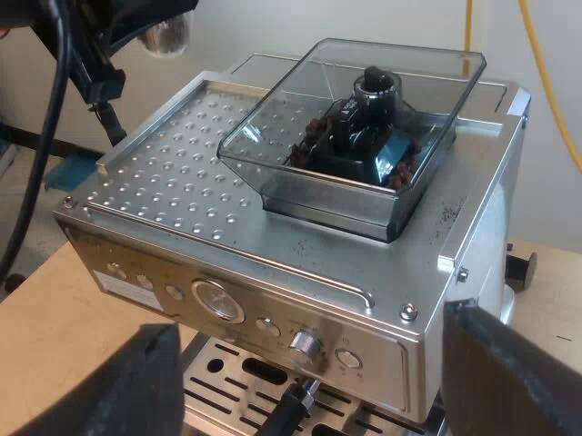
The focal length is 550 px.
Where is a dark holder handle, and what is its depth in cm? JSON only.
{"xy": [284, 418], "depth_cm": 46.1}
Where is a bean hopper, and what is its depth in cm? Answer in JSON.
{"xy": [364, 136], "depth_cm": 38.3}
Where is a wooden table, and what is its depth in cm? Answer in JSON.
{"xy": [45, 309], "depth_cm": 81.9}
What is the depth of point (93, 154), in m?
2.411
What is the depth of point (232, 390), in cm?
61.0
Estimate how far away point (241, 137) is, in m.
0.383
